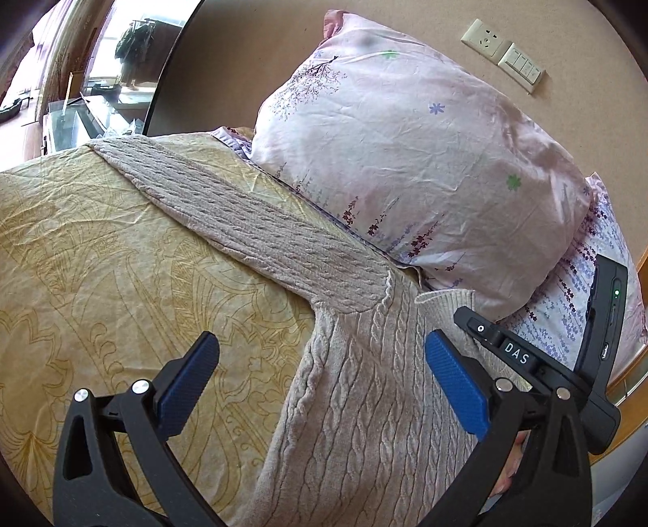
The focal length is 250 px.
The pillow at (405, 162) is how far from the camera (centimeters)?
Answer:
26 cm
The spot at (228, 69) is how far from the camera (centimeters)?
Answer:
43 cm
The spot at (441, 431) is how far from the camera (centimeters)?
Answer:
16 cm
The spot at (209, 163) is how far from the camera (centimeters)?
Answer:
29 cm
